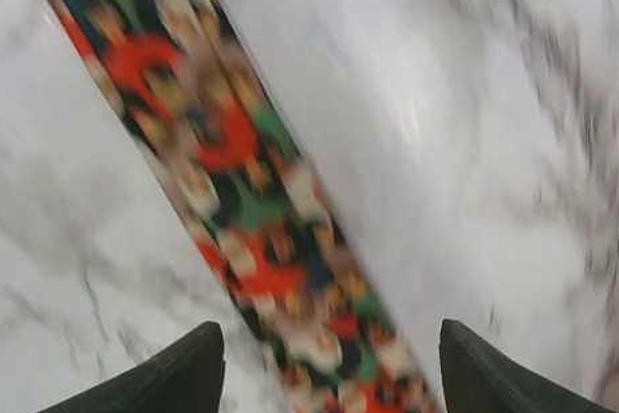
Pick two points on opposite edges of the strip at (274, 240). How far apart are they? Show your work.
Physical size ~ 5.4 cm
Edge pixels: (218, 274), (329, 209)
Size in the image = sqrt((329 - 218)**2 + (274 - 209)**2) = 129 px
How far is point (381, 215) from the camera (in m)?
0.215
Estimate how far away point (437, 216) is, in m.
0.217
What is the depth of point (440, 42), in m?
0.190
